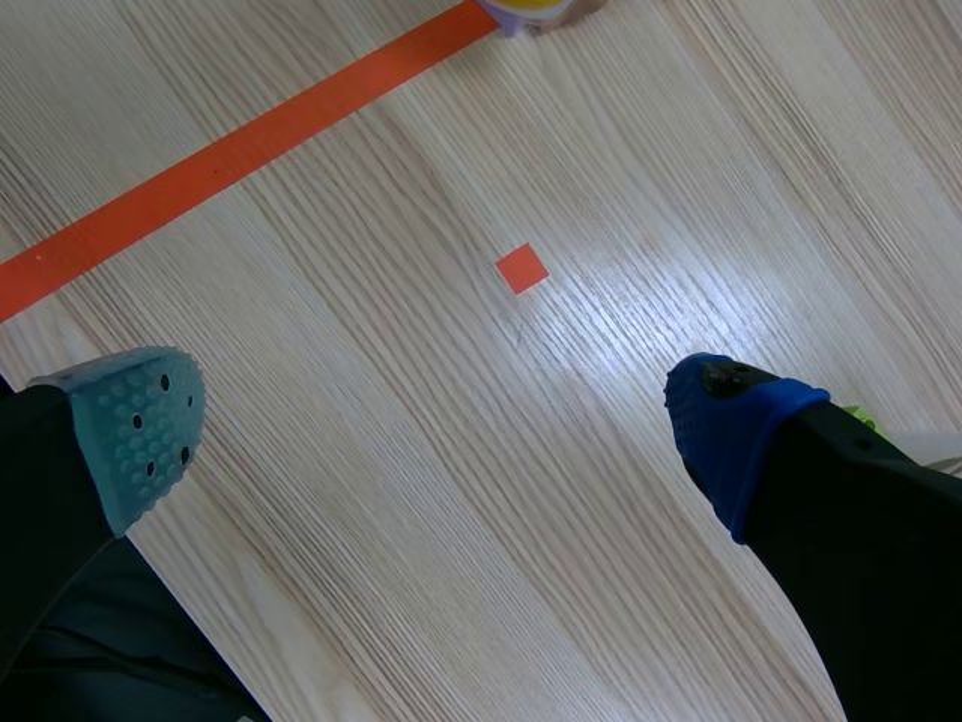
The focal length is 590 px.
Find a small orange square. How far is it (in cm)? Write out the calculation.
Position in the image: (522, 269)
Opposite edges: (505, 279), (538, 258)
Apparent size = √((538 − 505)² + (279 − 258)²) = 39 px
Physical size ≈ 2.0 cm
Distance from the camera = focal length × physical size ÷ apparent size = 590 × 2.0 ÷ 39 = 30.3 cm
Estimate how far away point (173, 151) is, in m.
0.261
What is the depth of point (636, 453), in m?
0.296
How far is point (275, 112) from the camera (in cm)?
27.3
